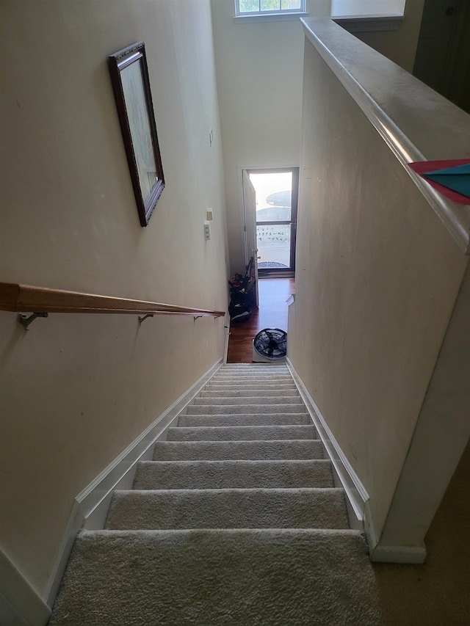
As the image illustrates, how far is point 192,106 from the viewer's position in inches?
127

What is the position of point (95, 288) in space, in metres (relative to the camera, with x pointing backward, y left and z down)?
(-1.23, 0.48, -0.08)

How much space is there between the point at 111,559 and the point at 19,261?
33.7 inches

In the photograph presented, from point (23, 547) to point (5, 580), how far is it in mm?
66

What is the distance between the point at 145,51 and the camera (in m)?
1.82

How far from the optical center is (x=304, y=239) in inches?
111

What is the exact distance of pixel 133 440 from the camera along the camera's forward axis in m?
1.55

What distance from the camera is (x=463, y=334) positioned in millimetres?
608

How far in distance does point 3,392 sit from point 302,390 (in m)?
2.27

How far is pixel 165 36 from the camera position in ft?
7.46

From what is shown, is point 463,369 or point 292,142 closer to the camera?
point 463,369

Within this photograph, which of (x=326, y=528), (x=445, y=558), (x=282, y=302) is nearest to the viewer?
(x=445, y=558)

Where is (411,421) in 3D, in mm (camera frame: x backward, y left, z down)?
(-751, -375, 231)

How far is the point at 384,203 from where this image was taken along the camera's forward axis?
3.16 ft

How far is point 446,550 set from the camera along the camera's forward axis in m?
0.99

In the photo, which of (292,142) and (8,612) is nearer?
(8,612)

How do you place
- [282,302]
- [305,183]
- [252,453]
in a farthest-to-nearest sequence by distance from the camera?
1. [282,302]
2. [305,183]
3. [252,453]

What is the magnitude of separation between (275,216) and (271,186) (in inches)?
25.0

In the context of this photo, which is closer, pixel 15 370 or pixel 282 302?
pixel 15 370

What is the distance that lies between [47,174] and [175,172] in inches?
66.2

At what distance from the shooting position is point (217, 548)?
1.01 meters

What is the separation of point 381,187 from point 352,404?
2.44ft

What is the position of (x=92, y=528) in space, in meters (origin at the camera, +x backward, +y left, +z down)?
(-1.13, 0.46, 0.69)
